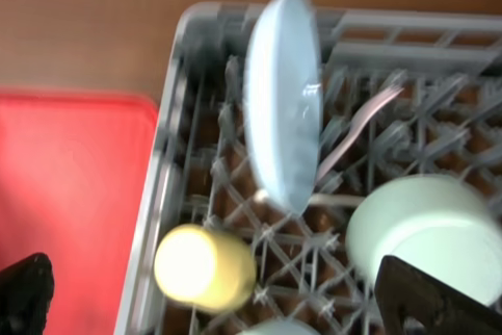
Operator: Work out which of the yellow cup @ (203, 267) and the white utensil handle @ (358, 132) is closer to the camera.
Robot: yellow cup
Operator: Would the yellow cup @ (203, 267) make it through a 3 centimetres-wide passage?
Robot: No
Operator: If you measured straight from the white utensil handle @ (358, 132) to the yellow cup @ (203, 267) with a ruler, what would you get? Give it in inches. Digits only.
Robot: 7.5
